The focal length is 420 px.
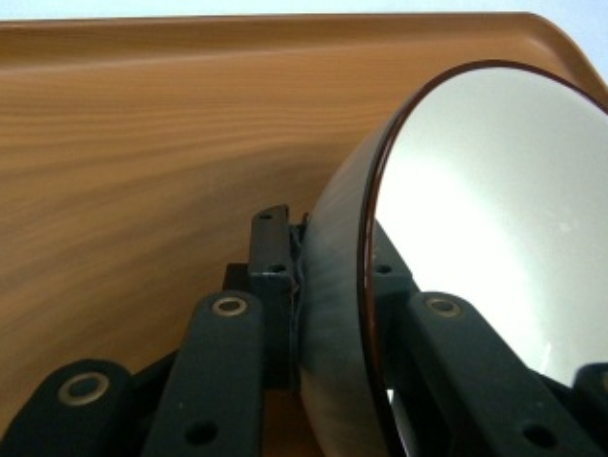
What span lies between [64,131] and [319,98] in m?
0.10

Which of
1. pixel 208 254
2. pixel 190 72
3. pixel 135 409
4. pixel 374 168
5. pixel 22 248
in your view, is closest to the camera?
pixel 135 409

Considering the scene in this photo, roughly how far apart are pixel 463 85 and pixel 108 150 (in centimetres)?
10.3

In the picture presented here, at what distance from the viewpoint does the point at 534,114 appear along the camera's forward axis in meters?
0.13

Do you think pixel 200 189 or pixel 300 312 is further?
pixel 200 189

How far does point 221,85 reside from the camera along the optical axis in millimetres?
154

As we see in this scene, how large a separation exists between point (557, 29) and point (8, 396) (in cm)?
33.5

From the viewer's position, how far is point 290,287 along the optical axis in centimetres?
8.0

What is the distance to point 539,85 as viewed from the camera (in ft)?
0.39

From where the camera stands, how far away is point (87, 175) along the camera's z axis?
0.391 feet

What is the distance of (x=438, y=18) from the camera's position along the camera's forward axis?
0.22m

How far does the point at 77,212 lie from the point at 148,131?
0.04 meters

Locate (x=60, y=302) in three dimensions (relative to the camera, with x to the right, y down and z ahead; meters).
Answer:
(-0.064, 0.019, 0.103)

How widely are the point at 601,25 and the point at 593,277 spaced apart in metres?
0.30

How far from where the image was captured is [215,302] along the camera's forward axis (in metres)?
0.07

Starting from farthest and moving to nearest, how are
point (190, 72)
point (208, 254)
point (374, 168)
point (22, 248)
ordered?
point (190, 72) > point (208, 254) > point (22, 248) > point (374, 168)

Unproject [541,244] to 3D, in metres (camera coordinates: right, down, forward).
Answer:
(0.088, 0.006, 0.161)

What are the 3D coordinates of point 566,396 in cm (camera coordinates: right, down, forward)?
(3.8, 2.5, 6.3)

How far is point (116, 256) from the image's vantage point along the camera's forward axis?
0.375 feet

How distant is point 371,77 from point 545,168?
0.282 ft

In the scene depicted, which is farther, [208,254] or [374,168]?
[208,254]

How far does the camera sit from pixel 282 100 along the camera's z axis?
16.5 centimetres

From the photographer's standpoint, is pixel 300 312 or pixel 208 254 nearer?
pixel 300 312
